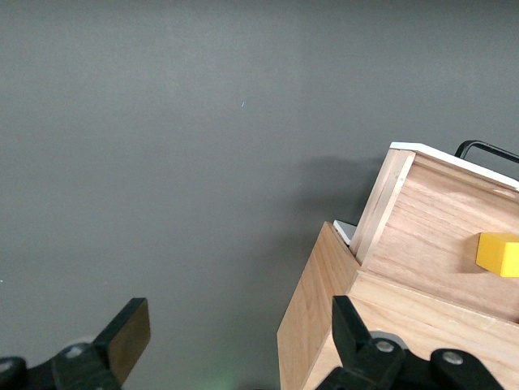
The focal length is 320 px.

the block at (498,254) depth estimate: 43.5 cm
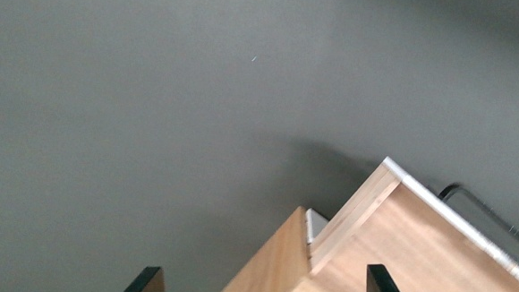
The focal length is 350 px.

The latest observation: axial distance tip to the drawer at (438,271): 32.7 cm
